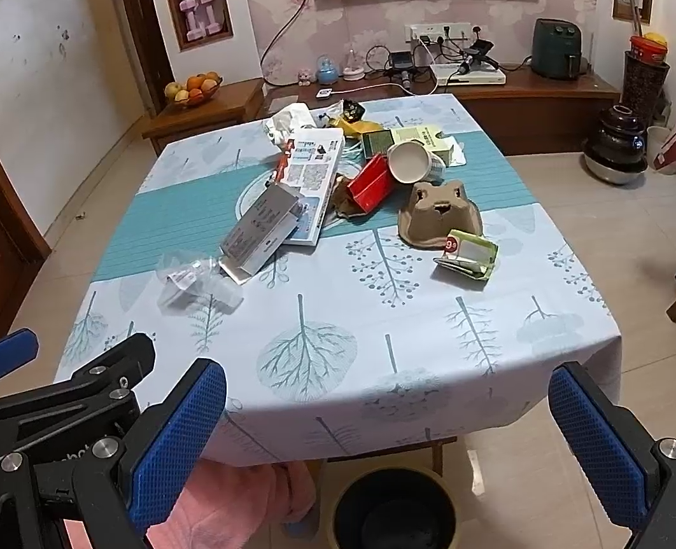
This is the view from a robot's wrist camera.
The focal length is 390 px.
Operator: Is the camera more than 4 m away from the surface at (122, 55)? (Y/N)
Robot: N
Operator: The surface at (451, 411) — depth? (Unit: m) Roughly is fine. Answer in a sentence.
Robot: I'd estimate 0.4 m.
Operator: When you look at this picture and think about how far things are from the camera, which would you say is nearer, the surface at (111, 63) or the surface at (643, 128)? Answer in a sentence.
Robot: The surface at (643, 128) is closer.
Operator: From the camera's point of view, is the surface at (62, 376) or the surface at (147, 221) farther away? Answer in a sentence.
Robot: My answer is the surface at (147, 221).
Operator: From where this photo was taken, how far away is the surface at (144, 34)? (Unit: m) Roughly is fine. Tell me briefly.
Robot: Roughly 2.1 m.
